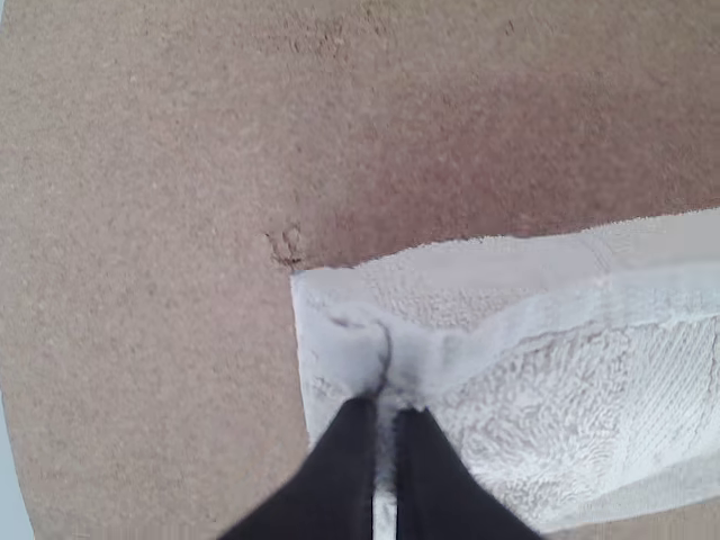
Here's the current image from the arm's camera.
Q: Can you tell how far the towel located at (529,406) is from the camera in mm?
A: 133
